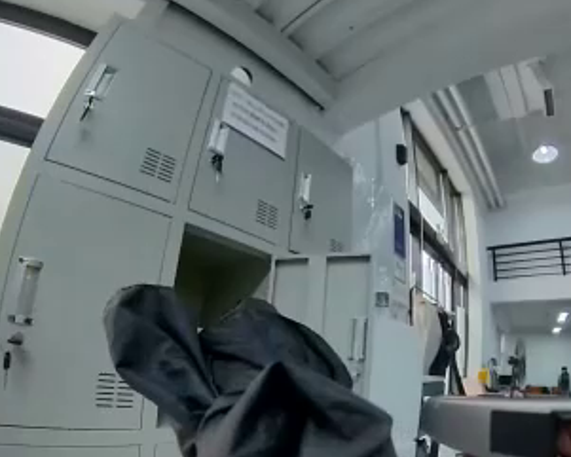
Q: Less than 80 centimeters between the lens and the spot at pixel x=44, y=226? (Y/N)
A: Y.
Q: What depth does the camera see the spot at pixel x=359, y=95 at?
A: Approx. 167.2 centimeters.
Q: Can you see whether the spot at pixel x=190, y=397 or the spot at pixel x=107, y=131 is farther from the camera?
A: The spot at pixel x=107, y=131.
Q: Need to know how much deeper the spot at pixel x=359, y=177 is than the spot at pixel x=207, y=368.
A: Approx. 113.4 centimeters.
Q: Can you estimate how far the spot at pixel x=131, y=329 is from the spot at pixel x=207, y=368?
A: Approx. 3.6 centimeters.
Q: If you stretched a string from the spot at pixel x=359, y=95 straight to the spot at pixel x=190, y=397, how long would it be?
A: Approx. 185.2 centimeters.
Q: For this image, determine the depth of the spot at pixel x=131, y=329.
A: Approx. 10.1 centimeters.
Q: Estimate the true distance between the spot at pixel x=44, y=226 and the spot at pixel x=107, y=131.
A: Approx. 22.2 centimeters.
